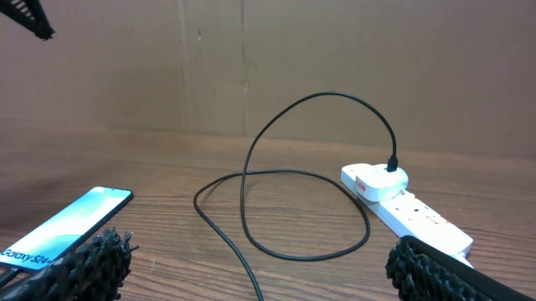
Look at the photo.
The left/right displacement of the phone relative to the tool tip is 26 centimetres left.
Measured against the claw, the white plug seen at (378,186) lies right.
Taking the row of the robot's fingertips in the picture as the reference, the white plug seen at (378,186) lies above it.
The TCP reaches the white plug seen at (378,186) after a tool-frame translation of 15 centimetres right, 13 centimetres down and 24 centimetres forward.
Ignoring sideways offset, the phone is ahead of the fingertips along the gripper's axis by 19 centimetres.
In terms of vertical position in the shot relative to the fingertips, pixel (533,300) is further down.
